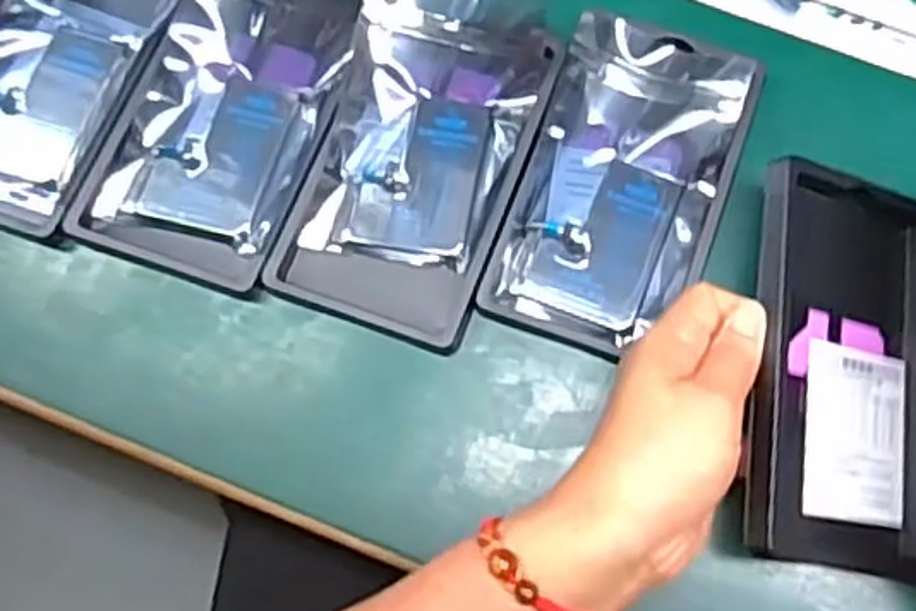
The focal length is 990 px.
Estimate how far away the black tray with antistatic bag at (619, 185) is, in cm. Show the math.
Edge pixels: (680, 35), (566, 343)
Actual size ~ 15.3 cm
Apparent size = sqrt((680 - 566)**2 + (343 - 35)**2) = 328 px
Depth = focal length * actual size / apparent size = 990 * 15.3 / 328 = 46.2 cm
